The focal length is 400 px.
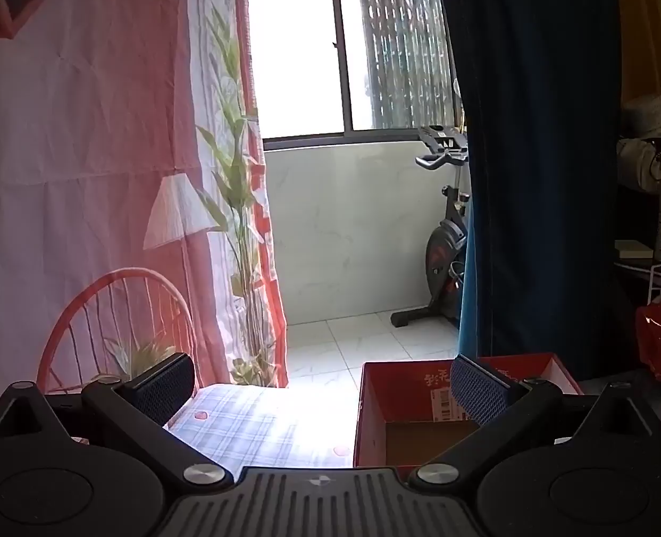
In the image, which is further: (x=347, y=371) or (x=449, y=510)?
(x=347, y=371)

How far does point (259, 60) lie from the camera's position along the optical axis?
2.061m

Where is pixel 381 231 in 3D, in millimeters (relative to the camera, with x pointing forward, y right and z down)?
(2314, 299, -216)

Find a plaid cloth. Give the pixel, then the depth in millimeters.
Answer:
(248, 425), 654 millimeters

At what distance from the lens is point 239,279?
0.999m

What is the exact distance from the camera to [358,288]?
2.379 metres

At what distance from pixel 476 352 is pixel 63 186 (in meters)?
0.752

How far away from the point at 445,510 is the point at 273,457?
0.591 meters

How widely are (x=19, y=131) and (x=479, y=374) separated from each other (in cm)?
50.5

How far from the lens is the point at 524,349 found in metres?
0.699

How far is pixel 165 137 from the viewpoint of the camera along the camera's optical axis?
65.6 centimetres

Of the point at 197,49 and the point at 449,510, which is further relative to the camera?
the point at 197,49

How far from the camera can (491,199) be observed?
0.630 meters

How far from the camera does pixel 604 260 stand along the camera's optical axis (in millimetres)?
587

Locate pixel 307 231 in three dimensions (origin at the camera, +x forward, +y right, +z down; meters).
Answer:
(2.239, -0.129, -0.211)

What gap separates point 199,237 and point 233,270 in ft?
0.615

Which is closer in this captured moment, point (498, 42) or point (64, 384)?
point (64, 384)

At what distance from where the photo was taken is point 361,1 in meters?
2.073
